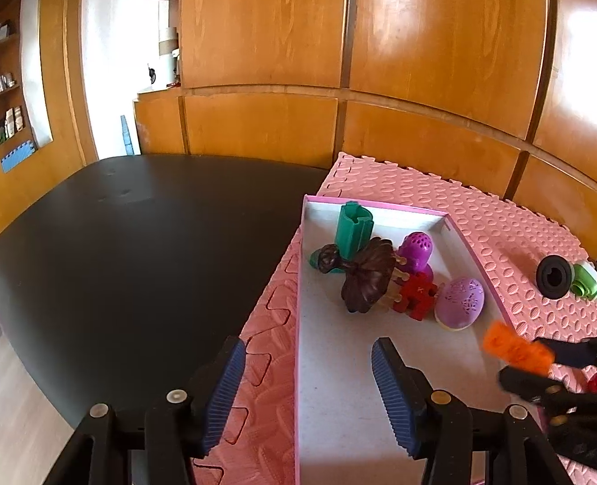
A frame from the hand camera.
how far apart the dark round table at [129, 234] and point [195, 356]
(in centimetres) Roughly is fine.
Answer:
25cm
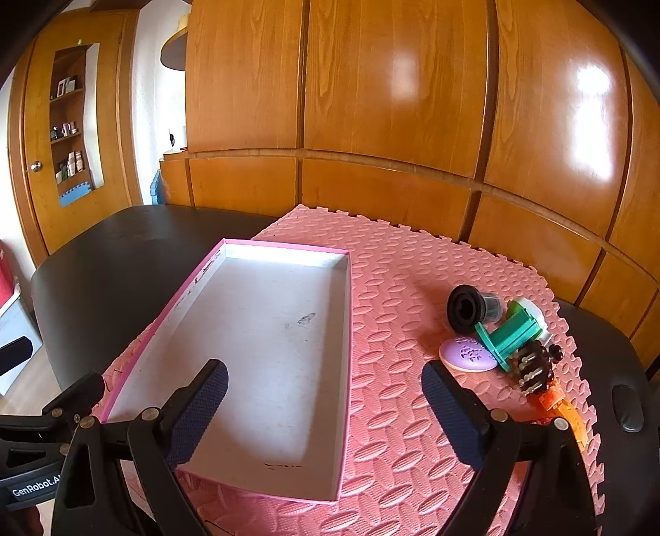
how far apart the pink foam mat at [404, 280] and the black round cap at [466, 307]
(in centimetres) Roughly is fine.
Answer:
11cm
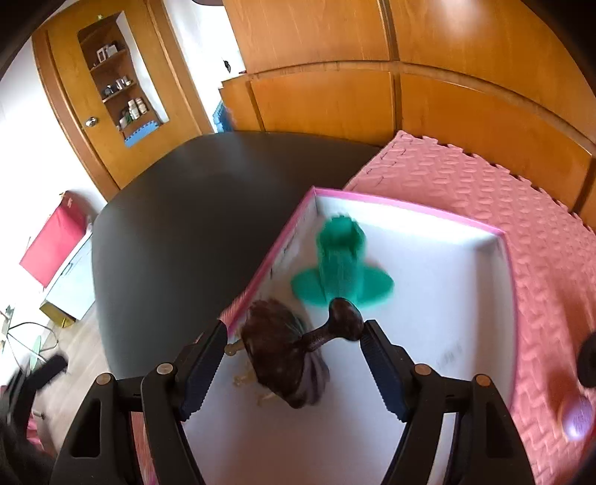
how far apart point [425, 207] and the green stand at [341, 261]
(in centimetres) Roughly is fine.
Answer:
11cm
